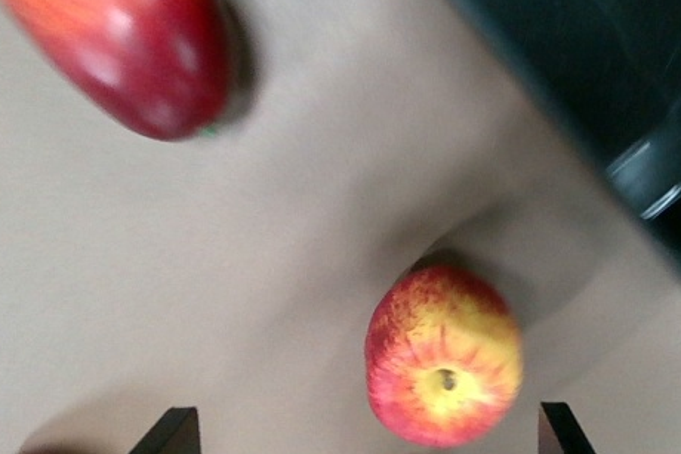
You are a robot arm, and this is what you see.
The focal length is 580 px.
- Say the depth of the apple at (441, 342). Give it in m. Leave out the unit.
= 0.229
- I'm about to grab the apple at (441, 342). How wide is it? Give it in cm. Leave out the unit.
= 6.5
